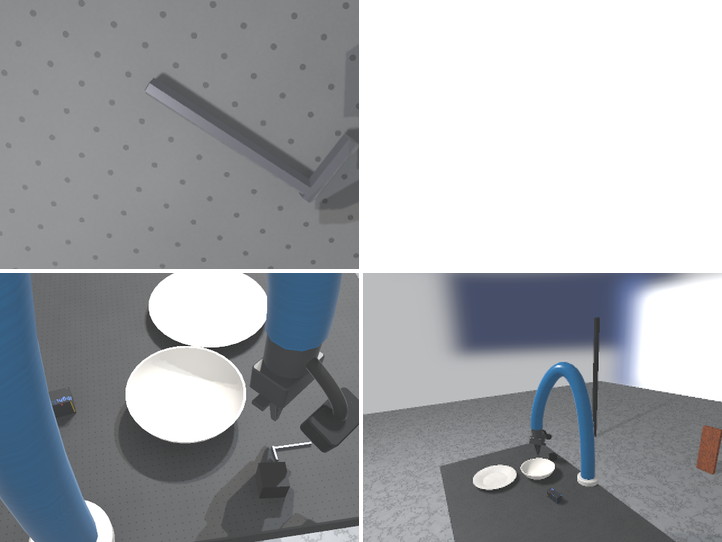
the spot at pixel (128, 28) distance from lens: 4.0 inches
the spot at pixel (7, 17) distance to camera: 4.2 inches
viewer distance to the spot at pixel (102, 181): 4.5 inches
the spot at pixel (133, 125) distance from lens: 4.3 inches
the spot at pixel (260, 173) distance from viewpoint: 4.1 inches
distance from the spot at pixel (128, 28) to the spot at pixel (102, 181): 1.6 inches
